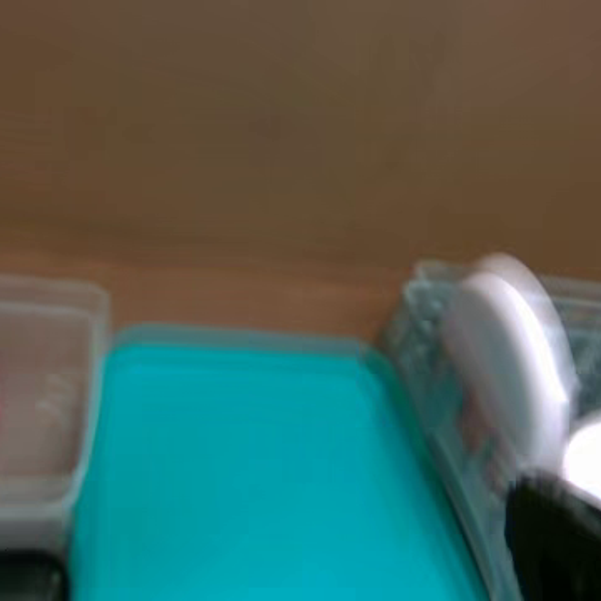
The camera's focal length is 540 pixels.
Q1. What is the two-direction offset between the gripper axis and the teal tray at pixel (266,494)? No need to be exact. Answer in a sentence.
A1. The alignment correction needed for the teal tray at pixel (266,494) in the gripper's frame is 13 millimeters to the right and 280 millimeters down.

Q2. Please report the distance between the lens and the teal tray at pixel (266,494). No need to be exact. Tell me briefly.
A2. Roughly 464 millimeters.

